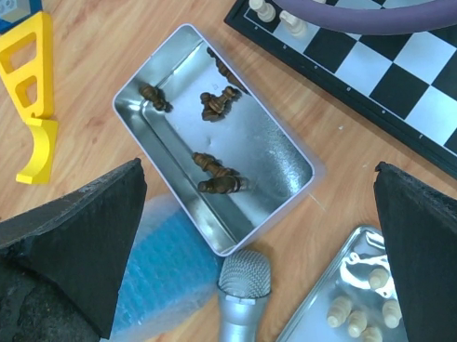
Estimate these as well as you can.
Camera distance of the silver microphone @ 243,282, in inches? Approx. 13.4 inches.
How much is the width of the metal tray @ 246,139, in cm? Approx. 11.9 centimeters.
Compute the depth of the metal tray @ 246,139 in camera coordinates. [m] Approx. 0.395 meters.
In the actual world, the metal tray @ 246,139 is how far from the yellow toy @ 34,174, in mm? Approx. 258 millimeters.
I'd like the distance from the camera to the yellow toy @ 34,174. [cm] Approx. 46.0 centimeters.
